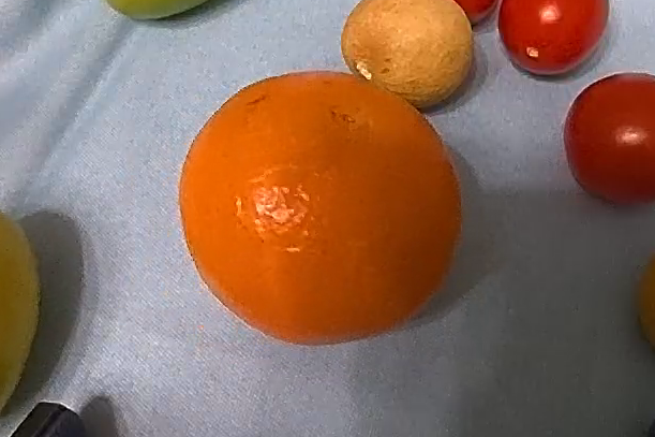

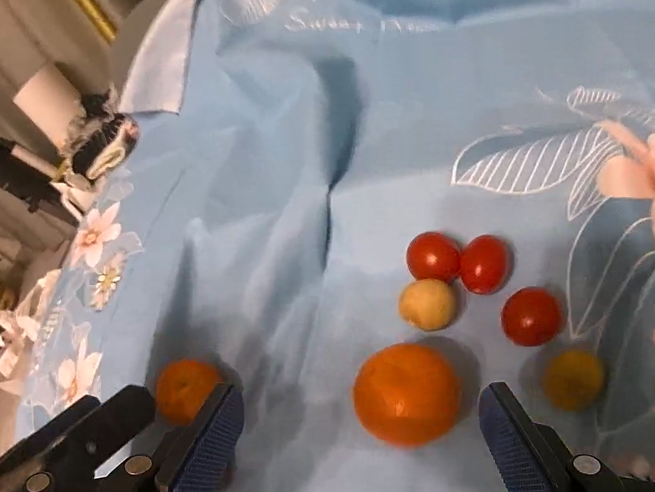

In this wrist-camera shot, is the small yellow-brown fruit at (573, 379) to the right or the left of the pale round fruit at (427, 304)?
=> Right
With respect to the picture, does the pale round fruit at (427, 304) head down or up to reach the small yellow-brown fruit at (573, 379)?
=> Down
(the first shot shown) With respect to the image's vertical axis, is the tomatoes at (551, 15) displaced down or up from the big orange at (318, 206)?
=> Up
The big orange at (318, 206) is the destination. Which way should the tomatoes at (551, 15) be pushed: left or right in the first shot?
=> Left
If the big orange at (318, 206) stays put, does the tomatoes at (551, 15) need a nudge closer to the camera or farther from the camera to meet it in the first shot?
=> Closer
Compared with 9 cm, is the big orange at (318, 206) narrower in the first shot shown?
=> Yep
